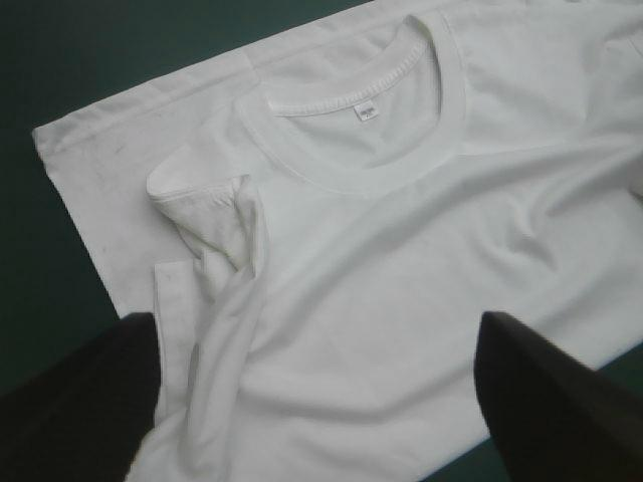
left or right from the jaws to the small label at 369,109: right
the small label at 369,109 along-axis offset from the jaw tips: 294 mm
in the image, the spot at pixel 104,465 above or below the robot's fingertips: below
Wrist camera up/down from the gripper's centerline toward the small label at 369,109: up
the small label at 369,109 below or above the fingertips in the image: above
